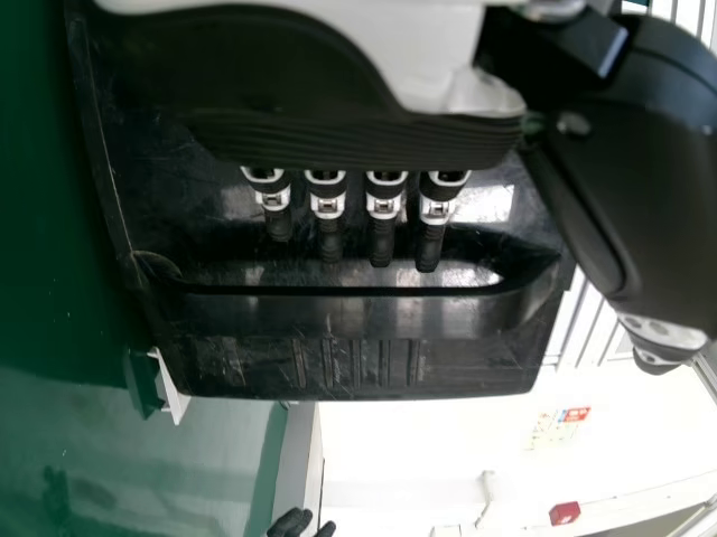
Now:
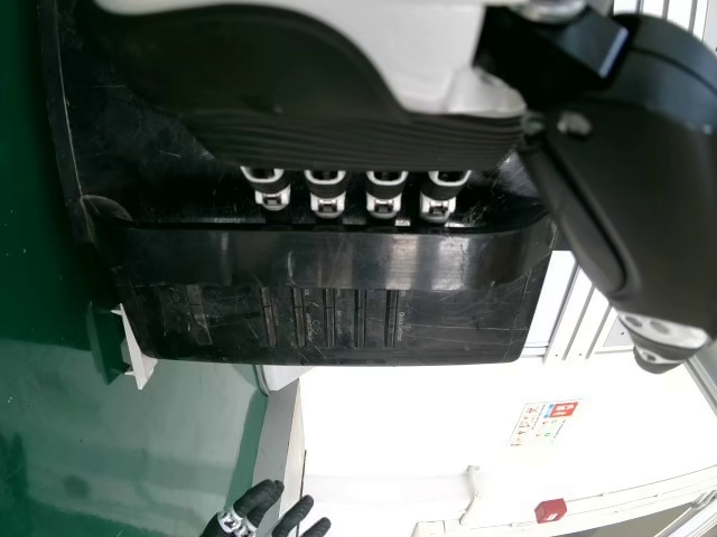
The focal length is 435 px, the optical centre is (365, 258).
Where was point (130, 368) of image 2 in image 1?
[166, 405]
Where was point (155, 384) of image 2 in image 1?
[188, 416]
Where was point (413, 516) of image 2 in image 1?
[429, 520]
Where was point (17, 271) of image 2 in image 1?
[62, 331]
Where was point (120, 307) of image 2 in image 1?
[156, 350]
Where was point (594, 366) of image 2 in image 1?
[605, 373]
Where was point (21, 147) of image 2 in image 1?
[58, 214]
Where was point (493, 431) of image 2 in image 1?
[507, 436]
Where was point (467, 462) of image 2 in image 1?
[482, 468]
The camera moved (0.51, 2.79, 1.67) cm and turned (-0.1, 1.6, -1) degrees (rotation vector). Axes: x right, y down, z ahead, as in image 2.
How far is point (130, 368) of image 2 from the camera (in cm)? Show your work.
Match in image 1: (166, 405)
Lens distortion: too large to triangulate
Depth by eye ≈ 28.1 cm
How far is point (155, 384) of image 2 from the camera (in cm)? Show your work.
Match in image 1: (188, 416)
Lens distortion: too large to triangulate
Depth by eye ≈ 32.8 cm
